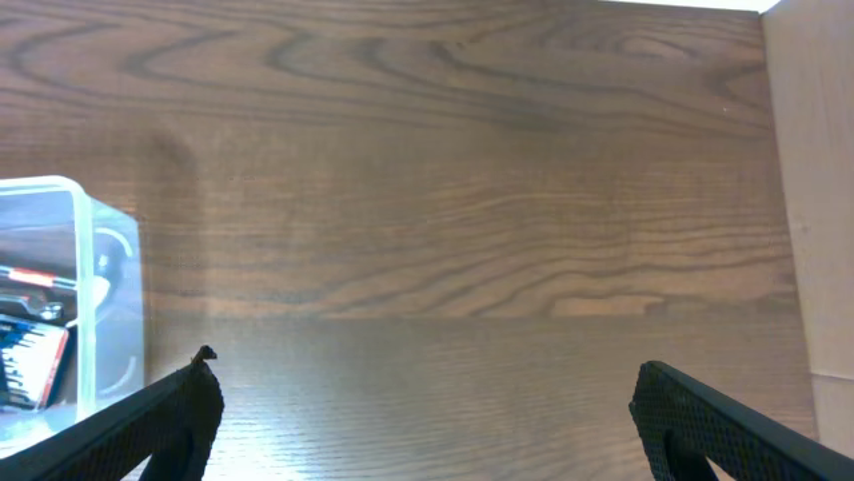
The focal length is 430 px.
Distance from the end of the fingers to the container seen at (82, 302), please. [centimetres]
The gap from the gripper tips to the container is around 31cm.

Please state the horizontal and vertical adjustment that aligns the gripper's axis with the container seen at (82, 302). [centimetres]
In gripper coordinates, pointing the fingers straight at the container seen at (82, 302) calls for a shift of 23cm to the left and 9cm down.

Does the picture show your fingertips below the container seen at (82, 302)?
Yes.

